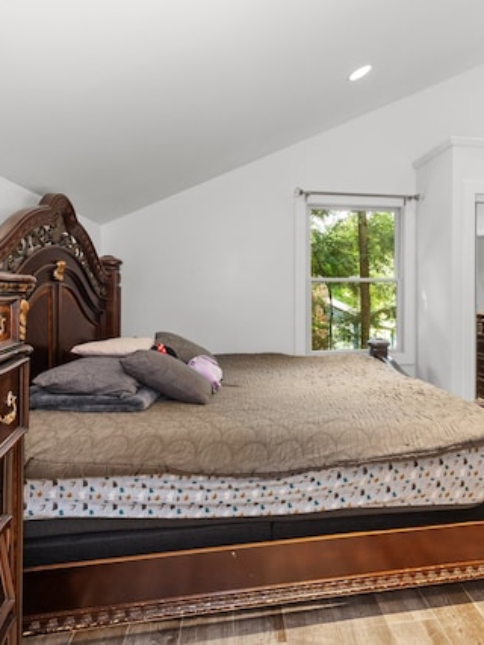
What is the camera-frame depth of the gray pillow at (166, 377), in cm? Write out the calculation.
Edges: (122, 357), (210, 401)
True span across the view ≈ 40.5 cm
Apparent span = √((210 − 122)² + (401 − 357)²) = 98 px
Focal length ≈ 510 px
Distance = focal length × true span ÷ apparent span = 510 × 40.5 ÷ 98 = 210.8 cm
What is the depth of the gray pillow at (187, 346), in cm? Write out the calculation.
Edges: (160, 331), (213, 357)
True span across the view ≈ 34.9 cm
Apparent span = √((213 − 160)² + (357 − 331)²) = 59 px
Distance = focal length × true span ÷ apparent span = 510 × 34.9 ÷ 59 = 301.7 cm
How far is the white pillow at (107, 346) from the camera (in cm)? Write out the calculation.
Edges: (71, 353), (155, 341)
True span across the view ≈ 40.3 cm
Apparent span = √((155 − 71)² + (353 − 341)²) = 85 px
Distance = focal length × true span ÷ apparent span = 510 × 40.3 ÷ 85 = 241.8 cm
